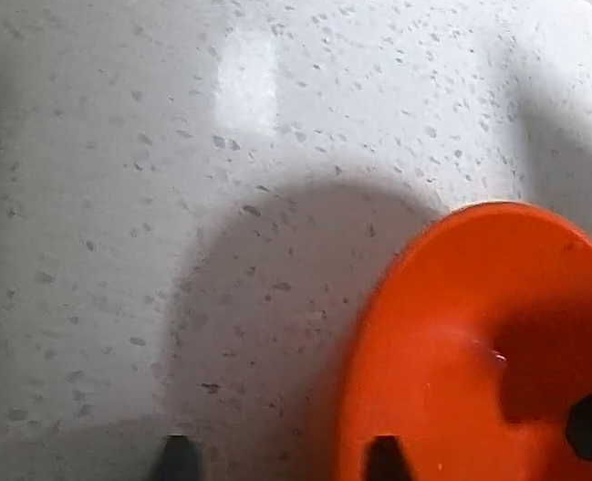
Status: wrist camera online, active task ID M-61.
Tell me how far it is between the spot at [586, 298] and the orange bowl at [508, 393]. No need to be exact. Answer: approximately 4 centimeters
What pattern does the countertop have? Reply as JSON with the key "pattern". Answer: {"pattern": "speckled"}
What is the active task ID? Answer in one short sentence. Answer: The active task ID is M-61.
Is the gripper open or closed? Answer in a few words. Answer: It looks open.
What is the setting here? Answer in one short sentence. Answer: It is a close view of a pale, shiny countertop.
